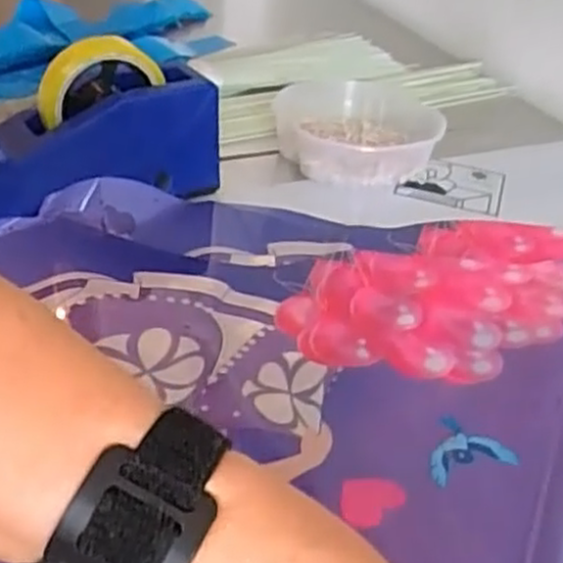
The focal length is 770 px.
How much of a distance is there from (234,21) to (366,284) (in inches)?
35.87

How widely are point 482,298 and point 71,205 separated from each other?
311 mm

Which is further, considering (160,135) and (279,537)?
(160,135)

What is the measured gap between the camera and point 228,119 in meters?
0.770

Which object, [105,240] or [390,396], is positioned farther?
[105,240]

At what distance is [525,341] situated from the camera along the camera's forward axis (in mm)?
521

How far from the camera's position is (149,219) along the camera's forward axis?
60.7 centimetres

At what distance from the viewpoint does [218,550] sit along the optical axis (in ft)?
0.676

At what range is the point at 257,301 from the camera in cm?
53.5

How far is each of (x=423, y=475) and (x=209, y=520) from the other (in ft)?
0.736

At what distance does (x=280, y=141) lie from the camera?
73.4 cm

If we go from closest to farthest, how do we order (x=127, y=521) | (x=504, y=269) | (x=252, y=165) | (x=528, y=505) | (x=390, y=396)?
(x=127, y=521)
(x=528, y=505)
(x=390, y=396)
(x=504, y=269)
(x=252, y=165)

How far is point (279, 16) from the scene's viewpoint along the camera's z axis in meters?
1.291

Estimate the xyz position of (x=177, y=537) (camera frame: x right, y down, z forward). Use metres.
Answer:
(-0.027, 0.066, 0.203)

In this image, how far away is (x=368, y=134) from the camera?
2.432 ft

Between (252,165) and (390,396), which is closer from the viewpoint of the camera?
(390,396)

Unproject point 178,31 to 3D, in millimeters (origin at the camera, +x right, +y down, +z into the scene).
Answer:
(-127, -309, 957)

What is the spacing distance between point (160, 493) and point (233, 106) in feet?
2.086

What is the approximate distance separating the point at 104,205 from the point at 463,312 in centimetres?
27.9

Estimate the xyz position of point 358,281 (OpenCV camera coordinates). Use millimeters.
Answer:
(57, 0, 568)

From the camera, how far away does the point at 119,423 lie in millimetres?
213

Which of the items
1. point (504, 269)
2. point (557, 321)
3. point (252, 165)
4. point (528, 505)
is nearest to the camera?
point (528, 505)
